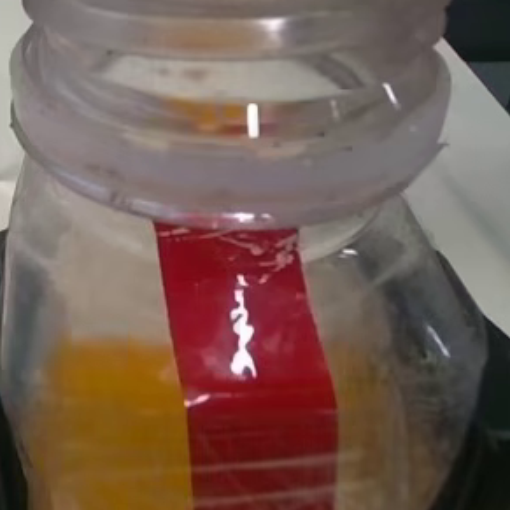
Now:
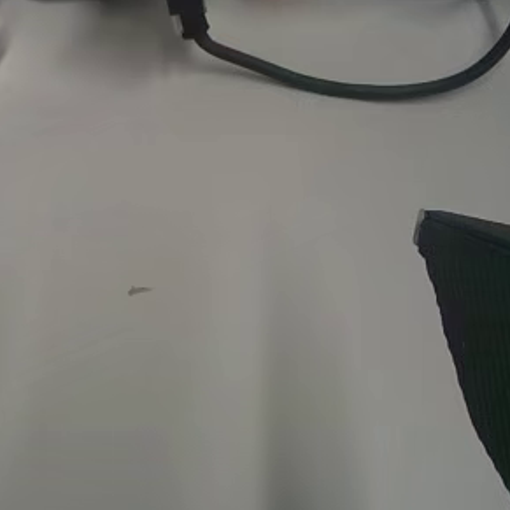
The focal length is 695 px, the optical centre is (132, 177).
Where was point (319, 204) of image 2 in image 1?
out of view
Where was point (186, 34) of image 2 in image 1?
hidden
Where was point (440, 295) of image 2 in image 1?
on the gripper
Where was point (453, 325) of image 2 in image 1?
on the gripper
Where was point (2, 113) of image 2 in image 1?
out of view
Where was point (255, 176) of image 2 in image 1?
hidden
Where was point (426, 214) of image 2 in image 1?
on the gripper
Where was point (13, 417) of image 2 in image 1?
out of view
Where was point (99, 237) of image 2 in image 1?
out of view
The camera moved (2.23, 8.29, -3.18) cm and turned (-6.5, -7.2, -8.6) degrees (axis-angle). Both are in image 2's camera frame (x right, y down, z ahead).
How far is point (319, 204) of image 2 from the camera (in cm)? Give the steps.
Match in image 1: out of view, so can't triangulate
Depth by eye ≈ 22.3 cm
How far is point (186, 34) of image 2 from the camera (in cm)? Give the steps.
Match in image 1: hidden, so can't triangulate
Depth by eye ≈ 27.8 cm
